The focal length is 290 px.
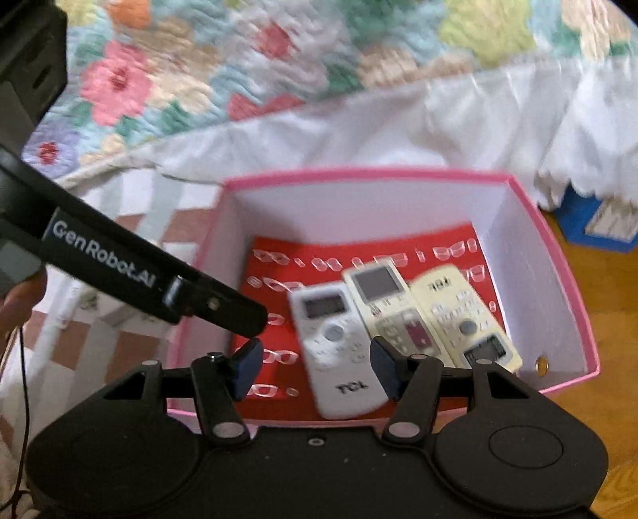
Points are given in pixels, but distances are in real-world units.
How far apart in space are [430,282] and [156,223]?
38.8 cm

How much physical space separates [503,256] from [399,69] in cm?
22.3

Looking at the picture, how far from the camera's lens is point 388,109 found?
11.57 inches

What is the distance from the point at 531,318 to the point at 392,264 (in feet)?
0.49

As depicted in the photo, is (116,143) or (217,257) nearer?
(217,257)

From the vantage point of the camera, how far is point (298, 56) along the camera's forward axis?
0.784 ft

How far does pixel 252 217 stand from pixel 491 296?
0.25 meters

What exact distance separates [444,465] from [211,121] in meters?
0.42

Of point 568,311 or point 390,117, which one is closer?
point 568,311

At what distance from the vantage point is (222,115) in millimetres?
335

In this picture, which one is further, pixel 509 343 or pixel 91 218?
pixel 509 343

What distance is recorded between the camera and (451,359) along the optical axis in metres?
0.21

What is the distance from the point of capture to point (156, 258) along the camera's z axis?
0.248ft

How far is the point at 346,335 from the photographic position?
0.23 metres

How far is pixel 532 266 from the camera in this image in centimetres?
21.6

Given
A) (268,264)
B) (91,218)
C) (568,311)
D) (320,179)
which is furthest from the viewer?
(268,264)

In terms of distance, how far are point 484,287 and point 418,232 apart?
9.4cm

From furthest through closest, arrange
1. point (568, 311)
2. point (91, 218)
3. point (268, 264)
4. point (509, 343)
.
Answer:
point (268, 264), point (509, 343), point (568, 311), point (91, 218)

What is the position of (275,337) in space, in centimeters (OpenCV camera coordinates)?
(-3.3, 5.2, 24.8)

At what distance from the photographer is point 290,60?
24.5 centimetres

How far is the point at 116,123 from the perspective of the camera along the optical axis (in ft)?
1.18

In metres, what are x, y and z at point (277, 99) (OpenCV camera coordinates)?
(-0.042, -0.203, 0.298)

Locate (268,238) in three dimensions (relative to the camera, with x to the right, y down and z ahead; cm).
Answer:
(-5.0, -4.0, 31.6)
